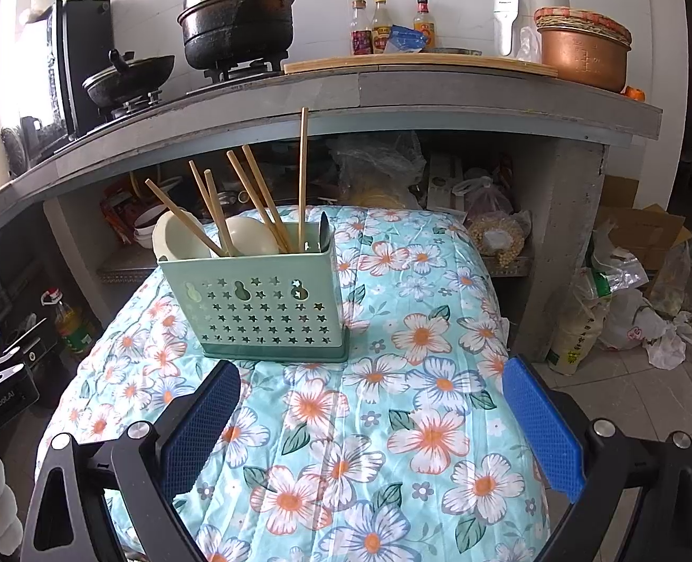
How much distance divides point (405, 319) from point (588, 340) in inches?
28.71

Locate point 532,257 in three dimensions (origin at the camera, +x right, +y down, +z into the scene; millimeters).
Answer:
(435, -54, 671)

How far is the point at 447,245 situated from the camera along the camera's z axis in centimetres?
49.4

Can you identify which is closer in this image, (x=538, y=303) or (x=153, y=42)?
(x=538, y=303)

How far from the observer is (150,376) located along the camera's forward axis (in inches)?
13.42

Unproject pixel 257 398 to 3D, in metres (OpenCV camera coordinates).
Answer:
(-0.094, 0.123, 0.319)

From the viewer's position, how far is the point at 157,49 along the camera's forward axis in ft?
2.815

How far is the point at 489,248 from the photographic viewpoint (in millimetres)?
663

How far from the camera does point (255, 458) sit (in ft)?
0.866

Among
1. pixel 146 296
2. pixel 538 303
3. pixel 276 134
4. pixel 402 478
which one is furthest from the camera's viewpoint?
pixel 538 303

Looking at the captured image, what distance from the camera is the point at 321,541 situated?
19.5 cm

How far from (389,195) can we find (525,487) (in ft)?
2.239

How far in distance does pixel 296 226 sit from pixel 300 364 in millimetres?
153

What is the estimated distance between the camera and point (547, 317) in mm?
746

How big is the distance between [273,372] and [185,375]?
0.115 m

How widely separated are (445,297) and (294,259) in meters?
0.213

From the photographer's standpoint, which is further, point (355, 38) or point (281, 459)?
point (355, 38)

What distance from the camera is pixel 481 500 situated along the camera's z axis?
0.206 m

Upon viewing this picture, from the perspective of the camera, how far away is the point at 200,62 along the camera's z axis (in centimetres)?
56.1

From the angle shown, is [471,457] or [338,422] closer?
[471,457]

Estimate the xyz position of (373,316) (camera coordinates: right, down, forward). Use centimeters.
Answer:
(3.3, 4.3, 39.6)

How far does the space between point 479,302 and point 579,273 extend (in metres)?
0.541

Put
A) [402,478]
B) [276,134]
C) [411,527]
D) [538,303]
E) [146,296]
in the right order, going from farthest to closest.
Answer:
[538,303], [276,134], [146,296], [402,478], [411,527]
